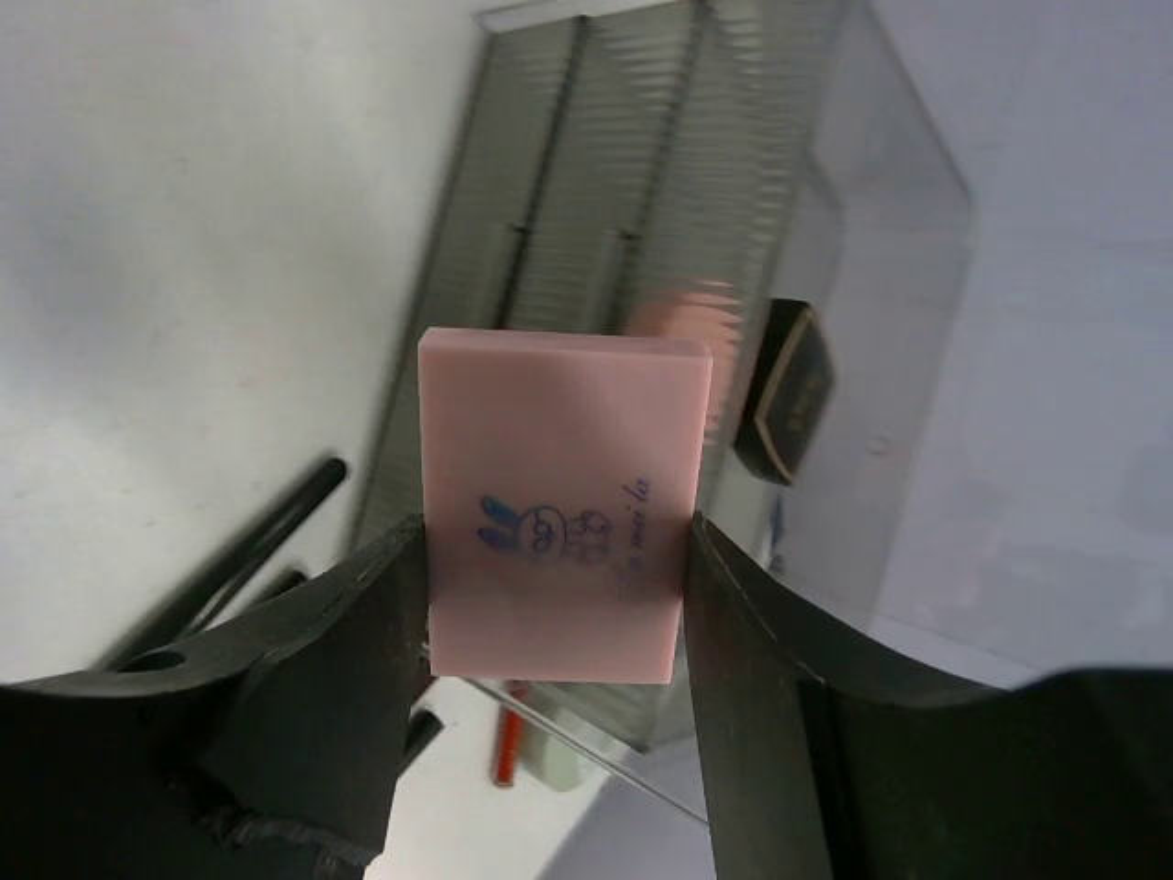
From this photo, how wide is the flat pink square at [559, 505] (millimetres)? 51 mm
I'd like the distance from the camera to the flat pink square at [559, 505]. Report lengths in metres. 0.136 m
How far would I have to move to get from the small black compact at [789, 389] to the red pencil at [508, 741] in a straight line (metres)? 0.258 m
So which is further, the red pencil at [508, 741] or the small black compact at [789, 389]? The red pencil
